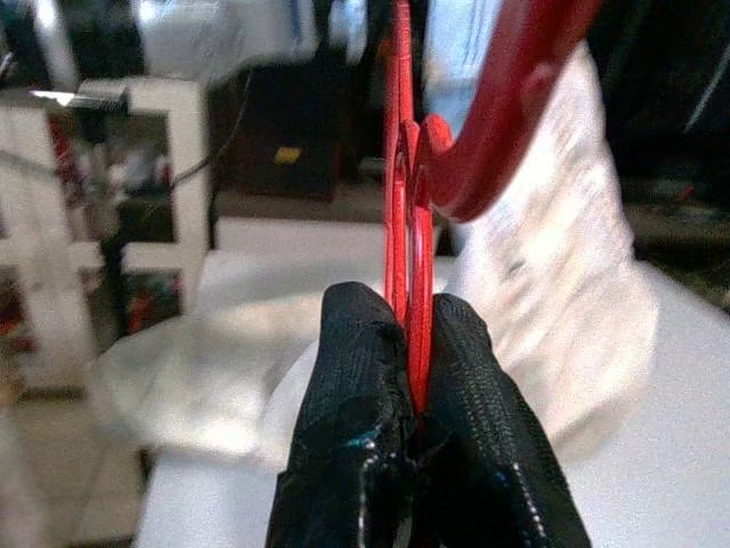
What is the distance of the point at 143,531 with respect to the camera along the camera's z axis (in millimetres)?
279

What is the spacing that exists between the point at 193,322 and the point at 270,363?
0.319 ft

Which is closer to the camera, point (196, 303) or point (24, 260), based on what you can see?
point (196, 303)

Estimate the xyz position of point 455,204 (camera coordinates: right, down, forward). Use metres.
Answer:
(0.012, -0.009, 0.061)

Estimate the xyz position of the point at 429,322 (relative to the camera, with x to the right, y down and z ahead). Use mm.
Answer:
(10, 8, 73)

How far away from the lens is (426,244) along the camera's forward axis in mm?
77

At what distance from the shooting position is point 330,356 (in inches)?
2.68

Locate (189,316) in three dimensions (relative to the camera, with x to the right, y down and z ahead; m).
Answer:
(-0.174, 0.046, 0.463)

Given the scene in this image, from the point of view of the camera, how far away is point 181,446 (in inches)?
13.08

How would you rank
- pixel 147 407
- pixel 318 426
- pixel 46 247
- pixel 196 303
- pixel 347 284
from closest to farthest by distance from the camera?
pixel 318 426
pixel 347 284
pixel 147 407
pixel 196 303
pixel 46 247

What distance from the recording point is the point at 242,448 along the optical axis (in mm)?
339

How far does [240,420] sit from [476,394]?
33.3 cm

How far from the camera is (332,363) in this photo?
2.62 inches

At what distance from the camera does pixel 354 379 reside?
0.206 feet

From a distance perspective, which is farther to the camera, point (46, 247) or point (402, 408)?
point (46, 247)

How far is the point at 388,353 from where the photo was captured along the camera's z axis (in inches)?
2.69

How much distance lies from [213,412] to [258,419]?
3.5 cm

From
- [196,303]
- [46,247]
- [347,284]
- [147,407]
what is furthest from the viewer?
[46,247]

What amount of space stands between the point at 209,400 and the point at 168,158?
71.9 cm

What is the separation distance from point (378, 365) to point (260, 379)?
0.356 metres

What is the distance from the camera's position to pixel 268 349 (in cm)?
43.6

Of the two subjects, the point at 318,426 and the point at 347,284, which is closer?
the point at 318,426
